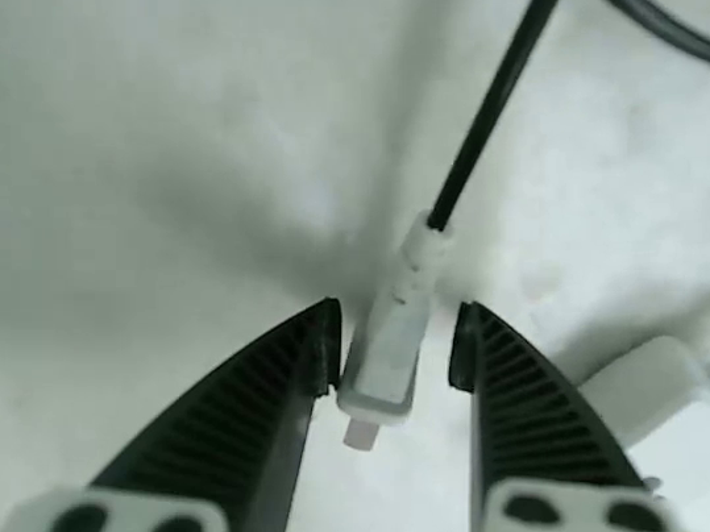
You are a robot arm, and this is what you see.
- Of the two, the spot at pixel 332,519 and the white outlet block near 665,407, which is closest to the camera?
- the white outlet block near 665,407
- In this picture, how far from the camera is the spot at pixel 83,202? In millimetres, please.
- 111 mm
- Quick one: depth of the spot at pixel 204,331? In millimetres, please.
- 130 mm
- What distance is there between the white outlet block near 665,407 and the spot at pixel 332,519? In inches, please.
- 3.9 in
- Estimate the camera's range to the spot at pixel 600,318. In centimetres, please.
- 12.3 cm
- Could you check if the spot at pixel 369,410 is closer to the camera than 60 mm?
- no
